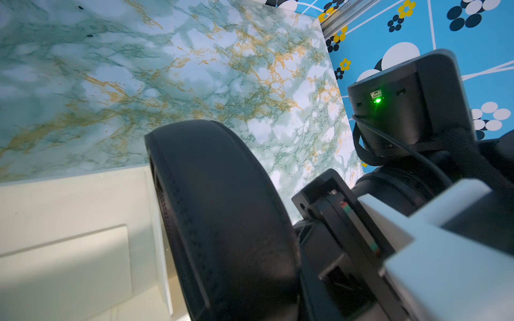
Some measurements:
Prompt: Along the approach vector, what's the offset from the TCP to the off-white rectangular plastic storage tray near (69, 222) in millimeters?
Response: roughly 50 mm

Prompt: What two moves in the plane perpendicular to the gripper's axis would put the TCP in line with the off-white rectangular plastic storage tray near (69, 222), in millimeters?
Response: 169 mm left, 34 mm down

